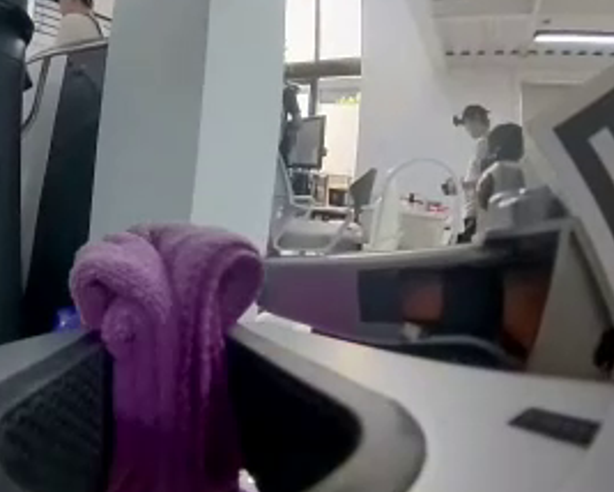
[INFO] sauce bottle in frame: No.
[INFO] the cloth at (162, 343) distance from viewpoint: 0.091 meters.
